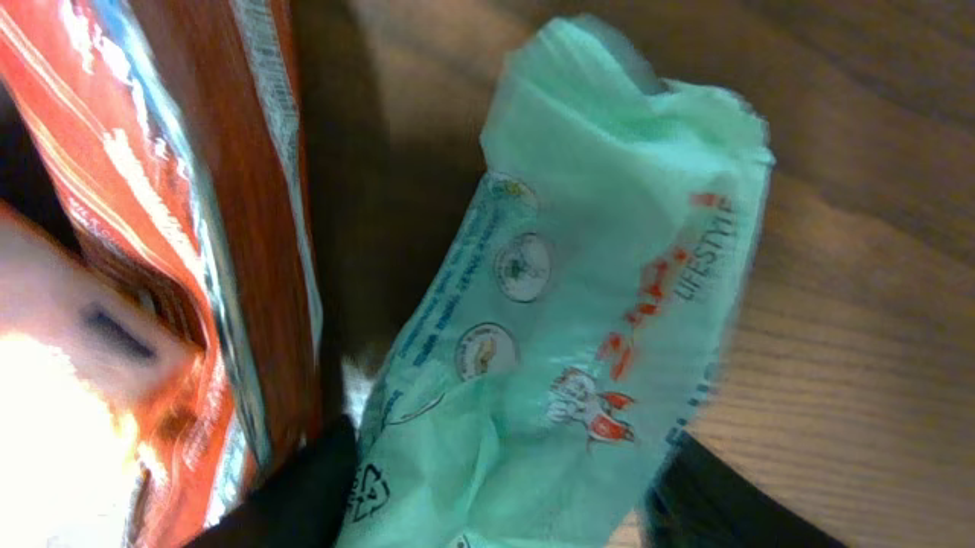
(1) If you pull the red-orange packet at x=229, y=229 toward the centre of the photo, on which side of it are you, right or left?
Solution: Right
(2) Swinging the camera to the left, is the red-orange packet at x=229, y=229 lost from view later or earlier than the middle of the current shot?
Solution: Later
